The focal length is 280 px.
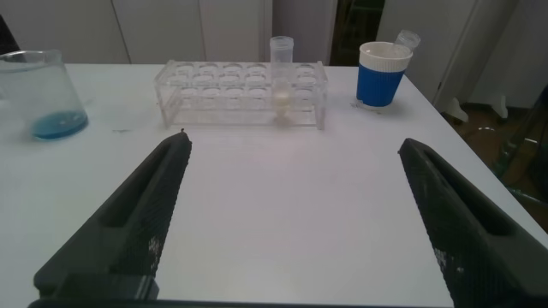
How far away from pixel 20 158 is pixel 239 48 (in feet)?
3.093

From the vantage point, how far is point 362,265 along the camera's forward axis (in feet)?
0.818

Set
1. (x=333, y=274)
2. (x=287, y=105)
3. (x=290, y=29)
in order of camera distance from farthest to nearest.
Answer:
1. (x=290, y=29)
2. (x=287, y=105)
3. (x=333, y=274)

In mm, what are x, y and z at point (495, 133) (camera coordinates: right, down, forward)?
(1289, -142, 1587)

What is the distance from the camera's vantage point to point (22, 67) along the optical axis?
1.077 ft

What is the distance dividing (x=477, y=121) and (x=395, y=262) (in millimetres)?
1883

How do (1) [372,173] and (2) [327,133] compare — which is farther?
(2) [327,133]

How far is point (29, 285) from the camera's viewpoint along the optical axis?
9.25 inches

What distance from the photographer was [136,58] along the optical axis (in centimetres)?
140.3

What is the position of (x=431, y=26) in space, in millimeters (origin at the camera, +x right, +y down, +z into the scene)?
(791, -654, 1369)

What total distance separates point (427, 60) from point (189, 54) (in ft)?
4.068

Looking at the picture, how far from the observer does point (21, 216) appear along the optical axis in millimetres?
290

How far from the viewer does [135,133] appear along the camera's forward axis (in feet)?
1.331

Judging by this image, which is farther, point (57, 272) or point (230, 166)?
point (230, 166)

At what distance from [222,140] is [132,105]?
0.644 feet

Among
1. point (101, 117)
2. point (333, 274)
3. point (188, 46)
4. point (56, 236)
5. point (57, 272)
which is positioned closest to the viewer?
point (57, 272)

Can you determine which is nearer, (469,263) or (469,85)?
(469,263)

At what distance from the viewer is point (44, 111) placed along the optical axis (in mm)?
364

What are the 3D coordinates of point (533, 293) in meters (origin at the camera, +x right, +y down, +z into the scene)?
(0.057, 0.030, 0.060)

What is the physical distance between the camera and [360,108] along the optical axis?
463mm

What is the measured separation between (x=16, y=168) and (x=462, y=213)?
462 mm

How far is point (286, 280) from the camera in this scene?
0.240 m

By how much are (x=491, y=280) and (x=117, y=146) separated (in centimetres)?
41.2
